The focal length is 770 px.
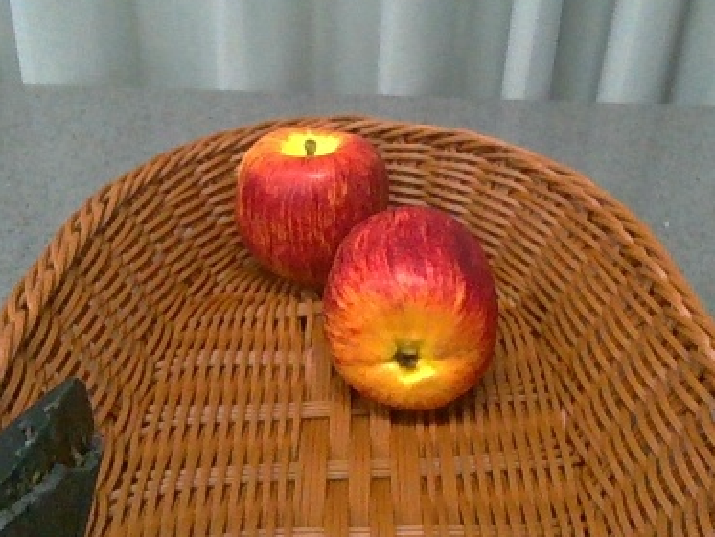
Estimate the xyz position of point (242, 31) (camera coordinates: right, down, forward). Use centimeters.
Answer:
(-9.1, -18.6, 59.1)

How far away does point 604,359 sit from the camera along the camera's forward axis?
0.293 m

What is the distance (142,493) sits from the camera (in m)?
0.258

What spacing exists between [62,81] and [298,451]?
17.86 inches

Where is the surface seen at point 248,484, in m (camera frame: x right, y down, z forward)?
(-0.038, 0.074, 0.265)

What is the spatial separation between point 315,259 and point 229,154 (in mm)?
82

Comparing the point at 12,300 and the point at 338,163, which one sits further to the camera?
the point at 338,163

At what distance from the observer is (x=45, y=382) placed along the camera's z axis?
0.806 feet

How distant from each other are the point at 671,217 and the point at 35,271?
0.360m

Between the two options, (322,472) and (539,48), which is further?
(539,48)

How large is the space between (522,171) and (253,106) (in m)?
0.287

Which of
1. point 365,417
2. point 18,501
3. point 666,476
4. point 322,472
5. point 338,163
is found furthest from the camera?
point 338,163

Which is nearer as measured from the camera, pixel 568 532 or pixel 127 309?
pixel 568 532

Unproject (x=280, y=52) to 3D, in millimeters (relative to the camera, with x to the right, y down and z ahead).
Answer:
(-63, -177, 618)

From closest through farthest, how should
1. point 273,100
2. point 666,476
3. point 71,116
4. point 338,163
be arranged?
point 666,476 → point 338,163 → point 71,116 → point 273,100

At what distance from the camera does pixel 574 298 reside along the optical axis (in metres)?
0.323

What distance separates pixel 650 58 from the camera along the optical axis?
0.614 m

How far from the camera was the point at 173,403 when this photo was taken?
0.964ft

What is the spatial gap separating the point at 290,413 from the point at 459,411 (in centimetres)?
6.5

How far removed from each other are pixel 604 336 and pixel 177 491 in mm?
168

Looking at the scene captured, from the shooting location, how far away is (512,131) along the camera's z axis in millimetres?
570

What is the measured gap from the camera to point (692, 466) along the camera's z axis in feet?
0.772

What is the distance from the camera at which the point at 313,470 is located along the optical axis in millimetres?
272
